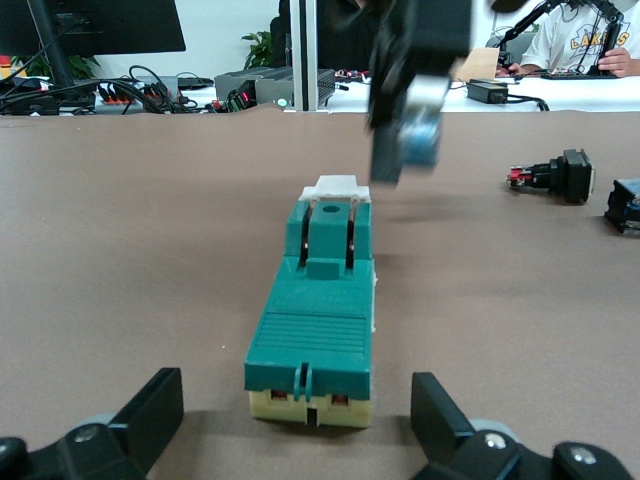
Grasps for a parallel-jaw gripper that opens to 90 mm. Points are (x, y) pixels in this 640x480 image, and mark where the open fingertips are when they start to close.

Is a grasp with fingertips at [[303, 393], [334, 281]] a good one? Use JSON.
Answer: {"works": false, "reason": "too_narrow"}

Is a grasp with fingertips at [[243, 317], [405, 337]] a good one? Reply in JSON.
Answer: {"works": true}

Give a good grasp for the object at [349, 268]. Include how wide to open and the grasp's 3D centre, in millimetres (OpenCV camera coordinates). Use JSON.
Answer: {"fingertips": [[260, 284], [394, 292]], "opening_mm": 65, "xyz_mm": [2, 21, 186]}

